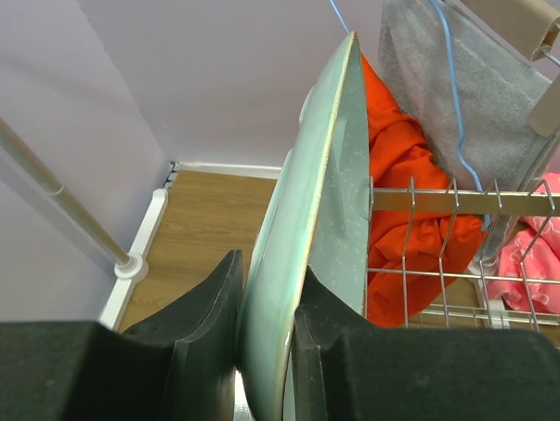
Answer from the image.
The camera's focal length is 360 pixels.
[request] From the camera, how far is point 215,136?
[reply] 31.2 in
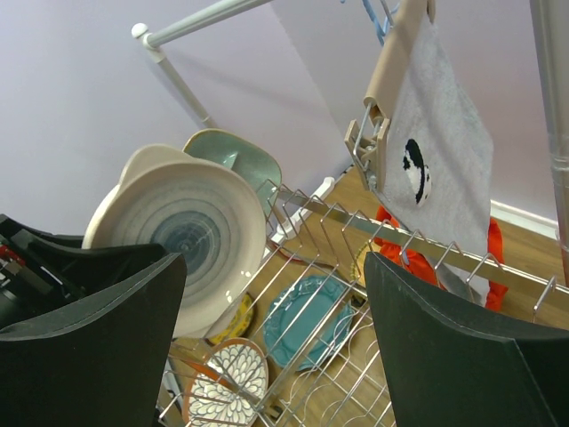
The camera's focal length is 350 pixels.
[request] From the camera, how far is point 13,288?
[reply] 9.1 in
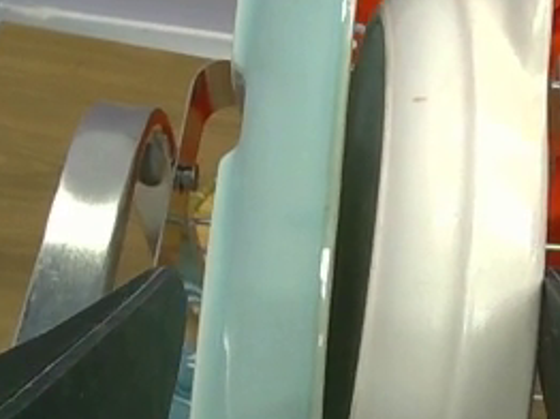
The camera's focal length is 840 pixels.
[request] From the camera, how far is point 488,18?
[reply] 6.2 in
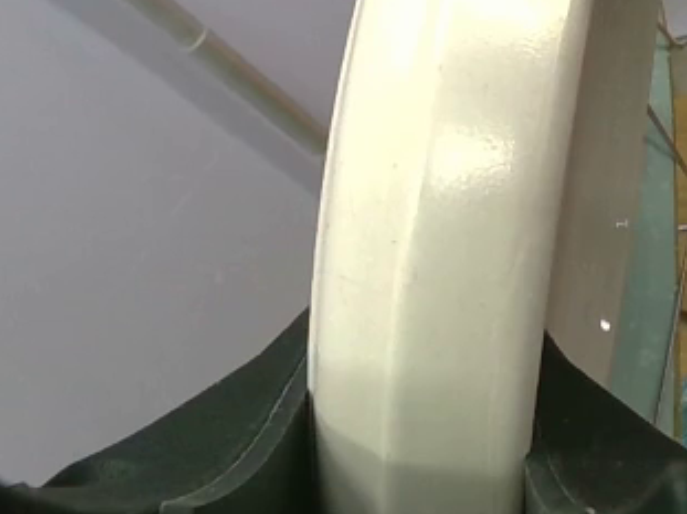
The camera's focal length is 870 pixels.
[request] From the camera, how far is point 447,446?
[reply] 3.2 in
